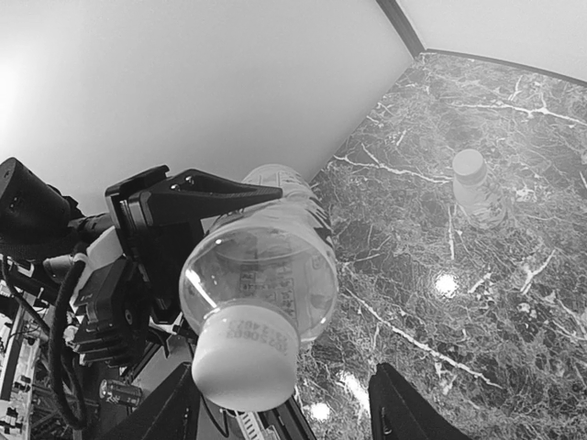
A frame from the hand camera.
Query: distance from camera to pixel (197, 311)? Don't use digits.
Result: one hundred fourteen millimetres
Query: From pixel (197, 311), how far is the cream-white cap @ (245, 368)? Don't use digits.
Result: forty-four millimetres
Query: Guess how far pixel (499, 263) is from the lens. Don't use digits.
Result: three hundred thirty-eight millimetres
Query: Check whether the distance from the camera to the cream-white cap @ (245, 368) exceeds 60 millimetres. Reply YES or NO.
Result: YES
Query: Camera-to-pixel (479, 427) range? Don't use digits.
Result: two hundred fifty-eight millimetres
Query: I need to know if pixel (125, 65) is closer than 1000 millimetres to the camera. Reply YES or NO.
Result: YES
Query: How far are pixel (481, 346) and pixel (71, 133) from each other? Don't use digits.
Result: seven hundred twenty-four millimetres
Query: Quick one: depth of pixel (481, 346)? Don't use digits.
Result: three hundred seven millimetres
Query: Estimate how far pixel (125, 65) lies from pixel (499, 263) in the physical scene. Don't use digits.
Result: six hundred sixty-three millimetres
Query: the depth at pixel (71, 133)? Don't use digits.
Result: four hundred seventy-three millimetres
